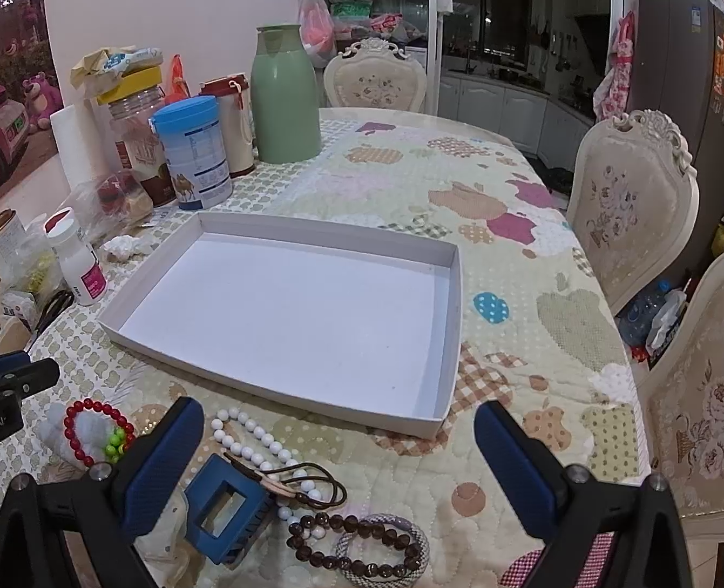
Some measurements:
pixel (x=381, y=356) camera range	27.8 cm
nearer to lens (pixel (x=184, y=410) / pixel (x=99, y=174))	pixel (x=184, y=410)
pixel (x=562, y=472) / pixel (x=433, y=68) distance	181.7 cm
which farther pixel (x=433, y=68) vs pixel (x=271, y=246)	pixel (x=433, y=68)
